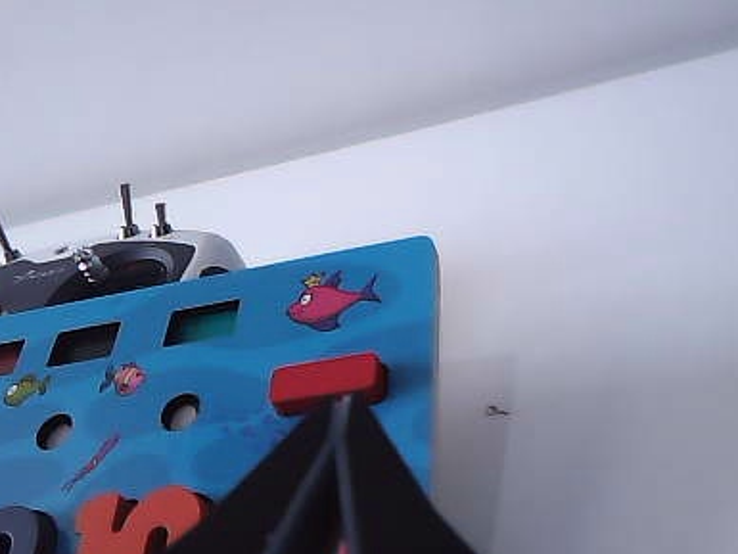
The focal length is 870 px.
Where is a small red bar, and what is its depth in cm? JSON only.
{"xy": [328, 378], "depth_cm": 24.5}
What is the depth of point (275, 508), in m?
0.086
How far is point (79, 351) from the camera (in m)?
0.304
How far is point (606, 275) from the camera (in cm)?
36.0
